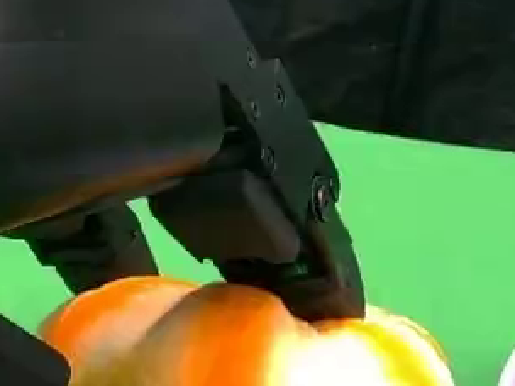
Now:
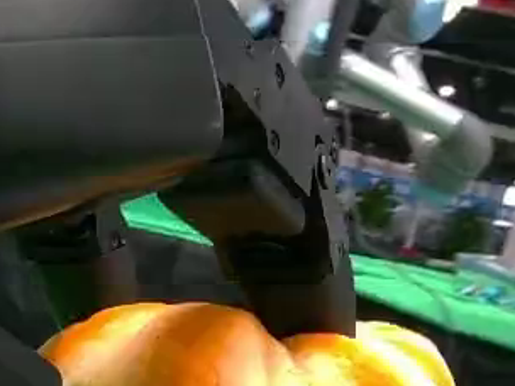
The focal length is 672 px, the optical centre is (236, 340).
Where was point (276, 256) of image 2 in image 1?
moved
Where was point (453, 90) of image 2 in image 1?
out of view
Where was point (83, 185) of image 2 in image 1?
on the gripper
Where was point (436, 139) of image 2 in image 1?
out of view
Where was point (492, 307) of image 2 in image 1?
out of view
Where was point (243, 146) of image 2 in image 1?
on the gripper
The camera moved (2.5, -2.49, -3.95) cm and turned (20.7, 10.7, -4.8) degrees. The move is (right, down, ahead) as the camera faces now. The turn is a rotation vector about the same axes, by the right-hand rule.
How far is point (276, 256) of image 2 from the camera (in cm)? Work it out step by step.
Same point in image 1: it moved, so can't triangulate
Depth: about 14.1 cm
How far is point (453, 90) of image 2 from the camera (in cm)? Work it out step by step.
Same point in image 1: out of view, so can't triangulate
Depth: about 541.9 cm
